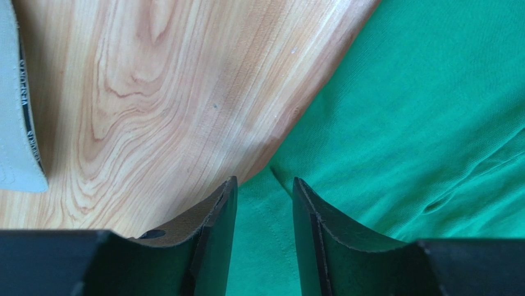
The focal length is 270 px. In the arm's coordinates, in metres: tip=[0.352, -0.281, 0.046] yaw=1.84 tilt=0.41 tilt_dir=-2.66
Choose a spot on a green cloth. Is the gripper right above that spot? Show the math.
Green cloth: pixel (403, 145)
Going straight down, the gripper lands at: (268, 166)
Error right in the picture ≈ 0.081 m
Error up in the picture ≈ 0.016 m
Picture right, in the arm's axes = (cos(yaw), sin(yaw)) = (cos(1.84), sin(1.84)) = (-0.266, 0.964)
Picture up, in the arm's axes = (-sin(yaw), cos(yaw)) = (-0.964, -0.266)
Move = error right × picture right + error up × picture up = 0.081 × (-0.266, 0.964) + 0.016 × (-0.964, -0.266) = (-0.037, 0.074) m
New position = tip + move = (0.352, -0.281) + (-0.037, 0.074) = (0.315, -0.207) m
Distance to move = √((-0.037)² + 0.074²) = 0.083 m
Lined up (within 0.02 m)? 0.083 ≥ 0.02, so no
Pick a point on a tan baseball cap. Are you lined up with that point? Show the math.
Tan baseball cap: pixel (22, 177)
Going straight down, the gripper lands at: (268, 166)
Error right in the picture ≈ -0.155 m
Error up in the picture ≈ -0.008 m
Picture right, in the arm's axes = (cos(yaw), sin(yaw)) = (cos(1.84), sin(1.84)) = (-0.266, 0.964)
Picture up, in the arm's axes = (-sin(yaw), cos(yaw)) = (-0.964, -0.266)
Move = error right × picture right + error up × picture up = -0.155 × (-0.266, 0.964) + (-0.008) × (-0.964, -0.266) = (0.049, -0.147) m
New position = tip + move = (0.352, -0.281) + (0.049, -0.147) = (0.401, -0.428) m
Distance to move = √(0.049² + (-0.147)²) = 0.155 m
Lined up (within 0.02 m)? 0.155 ≥ 0.02, so no
